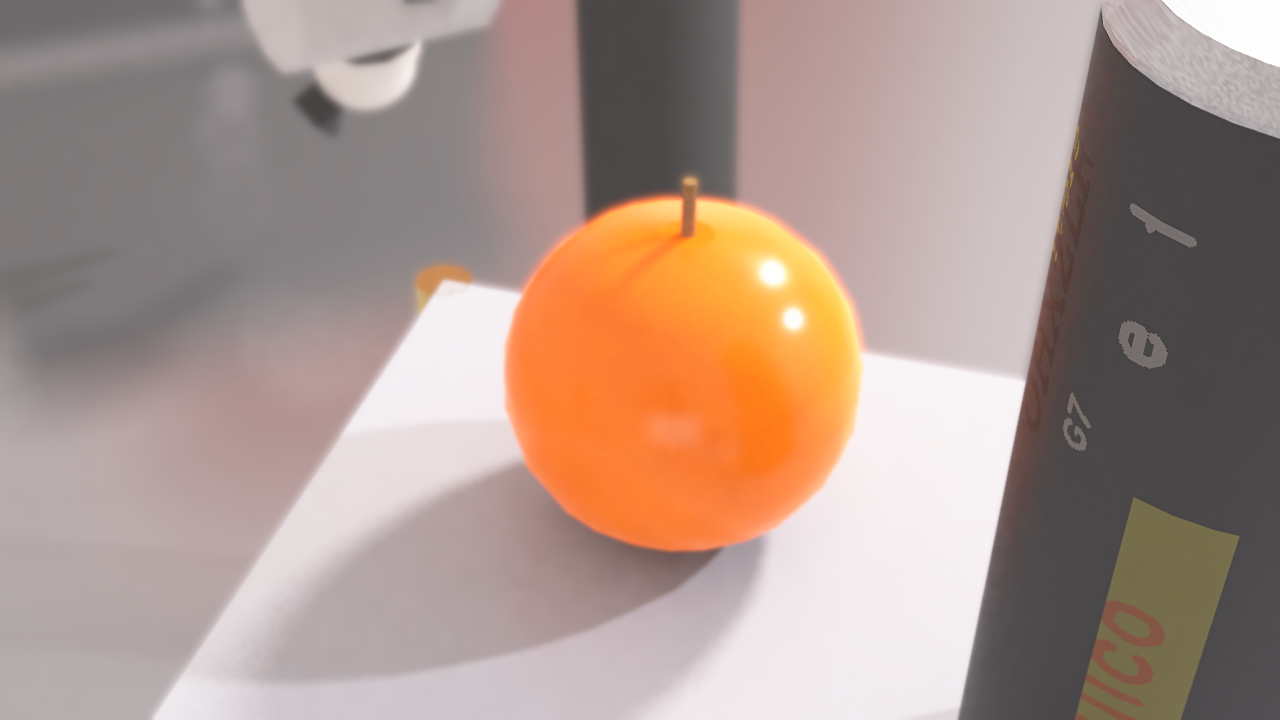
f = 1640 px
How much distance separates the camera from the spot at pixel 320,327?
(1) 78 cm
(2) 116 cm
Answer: (2)
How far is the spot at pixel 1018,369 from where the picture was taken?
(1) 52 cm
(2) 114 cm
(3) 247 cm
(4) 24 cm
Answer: (2)
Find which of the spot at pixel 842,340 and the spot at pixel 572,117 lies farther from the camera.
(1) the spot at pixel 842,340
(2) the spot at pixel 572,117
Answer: (2)
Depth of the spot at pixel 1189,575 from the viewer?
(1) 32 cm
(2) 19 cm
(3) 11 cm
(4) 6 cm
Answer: (2)
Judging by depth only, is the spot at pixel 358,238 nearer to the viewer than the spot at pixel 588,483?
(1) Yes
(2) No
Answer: (2)
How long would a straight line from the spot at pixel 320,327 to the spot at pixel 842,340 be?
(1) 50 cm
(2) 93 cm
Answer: (2)
